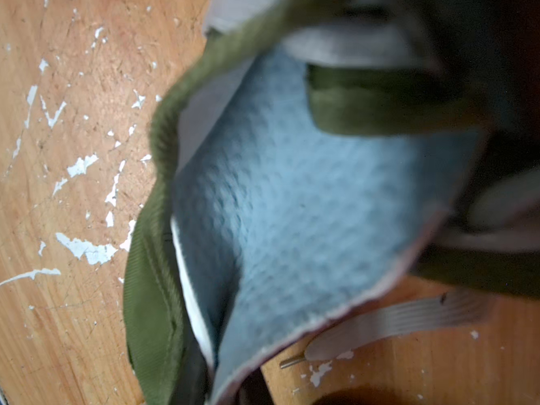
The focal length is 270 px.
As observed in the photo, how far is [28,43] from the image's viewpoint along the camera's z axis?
117 millimetres

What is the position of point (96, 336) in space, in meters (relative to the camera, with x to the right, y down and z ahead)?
(-0.118, 0.085, 0.169)

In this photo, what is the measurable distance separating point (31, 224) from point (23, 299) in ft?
0.178

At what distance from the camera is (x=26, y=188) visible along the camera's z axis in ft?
0.454

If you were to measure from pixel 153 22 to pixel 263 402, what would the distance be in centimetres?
14.5

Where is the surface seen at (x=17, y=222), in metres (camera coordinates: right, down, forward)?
(-0.157, 0.012, 0.144)

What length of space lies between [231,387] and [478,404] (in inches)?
7.23

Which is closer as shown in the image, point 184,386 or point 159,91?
point 184,386

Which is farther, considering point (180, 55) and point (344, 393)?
point (344, 393)

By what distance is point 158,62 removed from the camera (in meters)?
0.124

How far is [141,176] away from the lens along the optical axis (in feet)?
0.458

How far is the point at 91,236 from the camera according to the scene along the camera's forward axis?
14.9cm

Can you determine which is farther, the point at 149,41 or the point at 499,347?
the point at 499,347

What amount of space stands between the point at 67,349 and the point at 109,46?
0.188 metres

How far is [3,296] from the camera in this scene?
158 mm

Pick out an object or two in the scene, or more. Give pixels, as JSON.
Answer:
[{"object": "grey-blue insole", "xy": [302, 204]}]

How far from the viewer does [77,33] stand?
11.8 cm

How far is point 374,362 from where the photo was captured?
6.96 inches
